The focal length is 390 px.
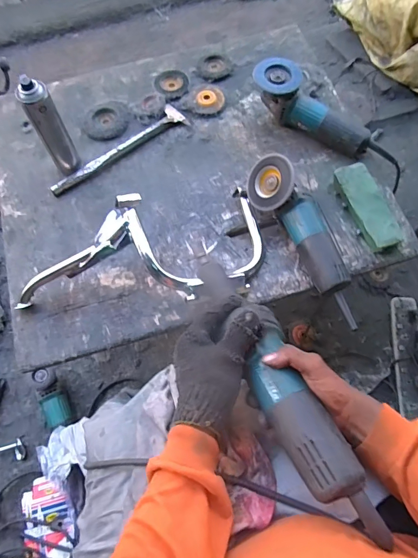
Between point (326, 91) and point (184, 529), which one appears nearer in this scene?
point (184, 529)

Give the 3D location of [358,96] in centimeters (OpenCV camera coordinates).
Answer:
(51.0, -62.1, 131.3)

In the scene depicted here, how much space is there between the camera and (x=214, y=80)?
0.89m

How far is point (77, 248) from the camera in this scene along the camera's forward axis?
0.73 m

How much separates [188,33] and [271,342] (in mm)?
1626

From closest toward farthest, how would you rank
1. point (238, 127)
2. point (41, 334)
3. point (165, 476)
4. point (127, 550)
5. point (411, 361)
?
point (127, 550) → point (165, 476) → point (41, 334) → point (238, 127) → point (411, 361)

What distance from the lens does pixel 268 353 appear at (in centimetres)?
45.9

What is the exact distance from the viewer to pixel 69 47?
1.62m

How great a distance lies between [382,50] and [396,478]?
54.80 inches

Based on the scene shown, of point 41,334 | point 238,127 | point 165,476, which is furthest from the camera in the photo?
point 238,127

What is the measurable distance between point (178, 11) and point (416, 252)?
61.68 inches

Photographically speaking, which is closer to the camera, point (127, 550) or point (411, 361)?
point (127, 550)

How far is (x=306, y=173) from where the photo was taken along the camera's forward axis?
79.4 cm

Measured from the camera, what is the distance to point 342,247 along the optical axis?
732 mm

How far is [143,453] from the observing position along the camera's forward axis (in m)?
0.51

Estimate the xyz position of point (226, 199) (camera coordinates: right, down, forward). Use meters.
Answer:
(0.035, -0.162, 0.783)

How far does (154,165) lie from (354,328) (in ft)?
1.66

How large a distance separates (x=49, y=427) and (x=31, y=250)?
0.49 metres

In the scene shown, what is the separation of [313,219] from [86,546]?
1.956ft

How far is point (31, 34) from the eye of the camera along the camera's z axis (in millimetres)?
1631

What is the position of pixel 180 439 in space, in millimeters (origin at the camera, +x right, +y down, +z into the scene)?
(-30, 167, 401)

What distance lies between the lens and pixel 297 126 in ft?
2.61
